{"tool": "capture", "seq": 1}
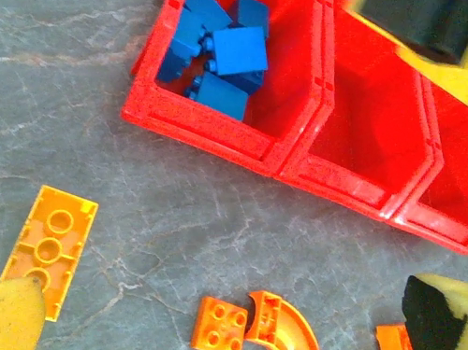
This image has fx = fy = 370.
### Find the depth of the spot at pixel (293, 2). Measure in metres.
0.325 metres

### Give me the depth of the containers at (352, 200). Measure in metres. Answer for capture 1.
0.307 metres

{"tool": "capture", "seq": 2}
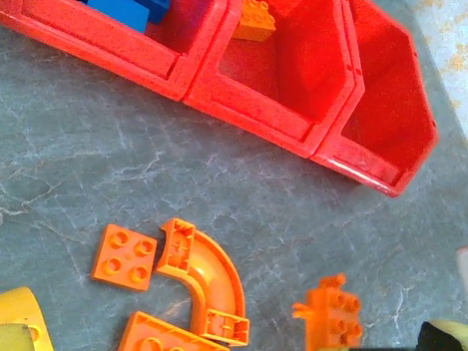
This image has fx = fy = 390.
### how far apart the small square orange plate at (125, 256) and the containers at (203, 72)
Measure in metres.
0.128 metres

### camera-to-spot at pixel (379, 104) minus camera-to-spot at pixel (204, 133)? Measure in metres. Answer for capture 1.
0.118 metres

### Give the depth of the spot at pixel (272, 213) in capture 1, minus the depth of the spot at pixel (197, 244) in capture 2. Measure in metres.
0.053 metres

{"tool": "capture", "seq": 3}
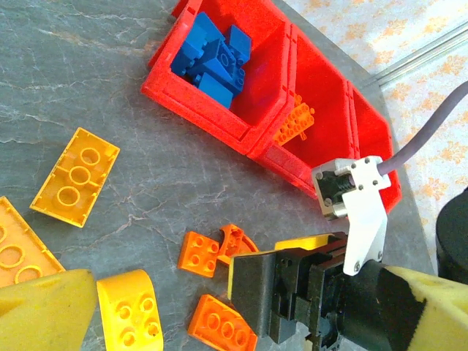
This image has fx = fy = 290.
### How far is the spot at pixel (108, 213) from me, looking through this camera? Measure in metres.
0.217 metres

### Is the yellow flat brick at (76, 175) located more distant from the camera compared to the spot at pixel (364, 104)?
No

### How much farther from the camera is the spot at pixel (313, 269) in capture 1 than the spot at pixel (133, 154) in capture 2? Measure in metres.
0.046 metres

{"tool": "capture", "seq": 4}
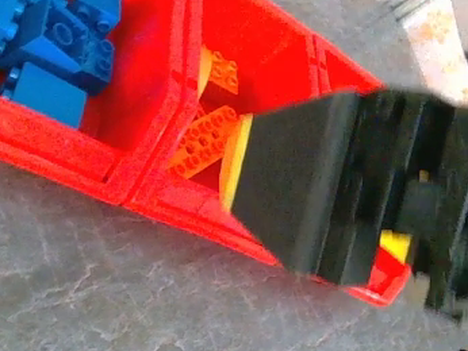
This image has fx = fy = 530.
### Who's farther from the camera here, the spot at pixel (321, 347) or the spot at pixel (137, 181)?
The spot at pixel (321, 347)

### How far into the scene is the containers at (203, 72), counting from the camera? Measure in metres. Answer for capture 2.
0.260 metres

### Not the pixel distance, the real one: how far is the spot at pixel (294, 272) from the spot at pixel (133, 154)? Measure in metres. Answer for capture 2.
0.152 metres

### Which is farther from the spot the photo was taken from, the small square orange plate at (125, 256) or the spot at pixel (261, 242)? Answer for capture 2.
The spot at pixel (261, 242)

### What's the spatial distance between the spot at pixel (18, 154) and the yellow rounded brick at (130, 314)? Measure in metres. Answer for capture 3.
0.130 metres

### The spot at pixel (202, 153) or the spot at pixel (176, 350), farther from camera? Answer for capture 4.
The spot at pixel (202, 153)

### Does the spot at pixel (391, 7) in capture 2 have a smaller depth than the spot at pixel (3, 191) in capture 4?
No

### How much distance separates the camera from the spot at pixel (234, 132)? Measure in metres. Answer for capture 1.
0.255 metres

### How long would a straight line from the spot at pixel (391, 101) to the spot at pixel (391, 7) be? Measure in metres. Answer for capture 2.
0.349 metres

